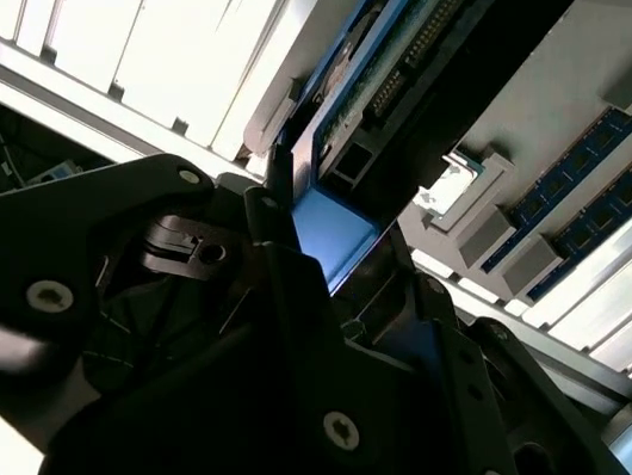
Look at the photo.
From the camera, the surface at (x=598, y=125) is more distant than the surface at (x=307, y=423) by 186 millimetres.
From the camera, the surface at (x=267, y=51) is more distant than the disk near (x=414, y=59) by 142 millimetres.
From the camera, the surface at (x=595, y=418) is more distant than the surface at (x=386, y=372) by 296 millimetres.
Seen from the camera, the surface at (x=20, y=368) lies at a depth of 61 millimetres.
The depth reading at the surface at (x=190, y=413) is 65 millimetres.
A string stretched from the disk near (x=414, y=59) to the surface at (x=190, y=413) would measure 87 millimetres.
